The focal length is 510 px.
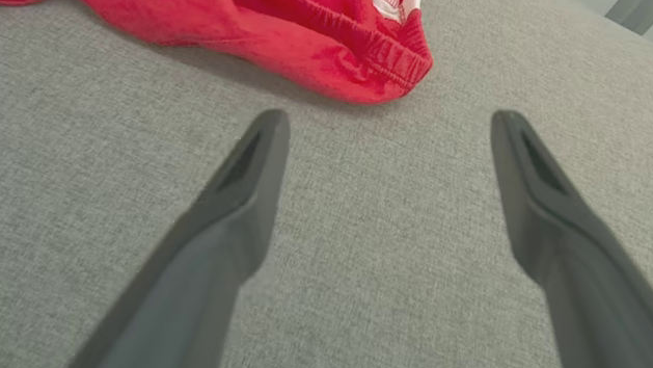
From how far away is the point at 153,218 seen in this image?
201 mm

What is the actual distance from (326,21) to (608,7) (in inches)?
26.25

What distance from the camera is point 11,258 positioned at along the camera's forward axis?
7.18 inches

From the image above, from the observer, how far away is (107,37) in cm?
23.4

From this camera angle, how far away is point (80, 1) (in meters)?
0.242

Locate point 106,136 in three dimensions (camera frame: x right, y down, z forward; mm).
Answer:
(-88, -20, 211)

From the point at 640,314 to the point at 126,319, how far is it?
0.211 ft

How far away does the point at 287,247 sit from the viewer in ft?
0.684

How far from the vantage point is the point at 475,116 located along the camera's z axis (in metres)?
0.276

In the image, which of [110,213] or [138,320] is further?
[110,213]

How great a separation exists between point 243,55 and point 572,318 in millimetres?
186

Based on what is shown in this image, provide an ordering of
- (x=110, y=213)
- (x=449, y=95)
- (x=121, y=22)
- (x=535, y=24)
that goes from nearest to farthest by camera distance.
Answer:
(x=110, y=213), (x=121, y=22), (x=449, y=95), (x=535, y=24)

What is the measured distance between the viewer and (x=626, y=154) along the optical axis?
0.300 meters

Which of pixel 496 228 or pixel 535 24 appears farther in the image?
pixel 535 24

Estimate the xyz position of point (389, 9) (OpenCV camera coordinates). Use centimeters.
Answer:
(3.8, -10.5, 29.2)

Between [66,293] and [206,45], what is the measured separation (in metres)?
0.111

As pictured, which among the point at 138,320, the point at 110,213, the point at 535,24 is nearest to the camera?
the point at 138,320

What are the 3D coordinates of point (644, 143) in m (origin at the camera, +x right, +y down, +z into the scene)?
(0.208, -0.025, 0.313)

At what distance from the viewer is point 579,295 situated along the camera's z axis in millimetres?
70

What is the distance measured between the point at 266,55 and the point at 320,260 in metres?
0.091

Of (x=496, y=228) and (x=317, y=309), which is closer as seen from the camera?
(x=317, y=309)

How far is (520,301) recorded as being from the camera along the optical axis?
0.738 ft
